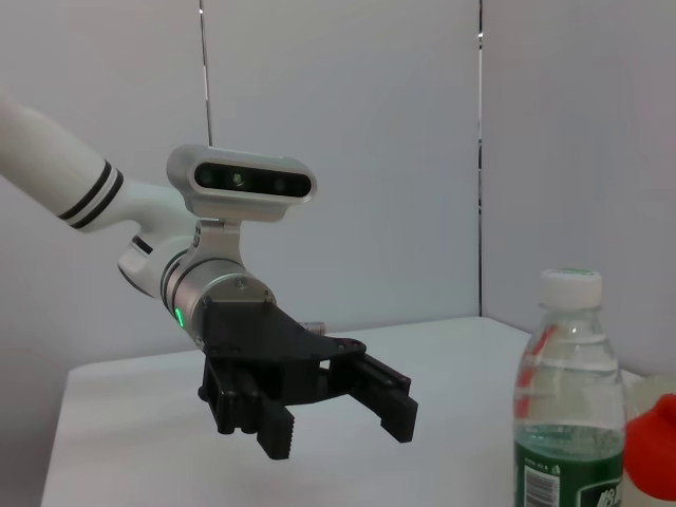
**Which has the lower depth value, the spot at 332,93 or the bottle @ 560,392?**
Pretty sure it's the bottle @ 560,392.

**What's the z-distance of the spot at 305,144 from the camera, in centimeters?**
87.5 cm from the camera.

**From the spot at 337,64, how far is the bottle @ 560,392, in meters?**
0.634 m

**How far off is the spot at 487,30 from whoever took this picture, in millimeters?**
I'd say 919 mm.

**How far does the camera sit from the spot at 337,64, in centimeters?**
Around 87.3 cm.

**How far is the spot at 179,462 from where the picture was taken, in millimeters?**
About 531 mm from the camera.

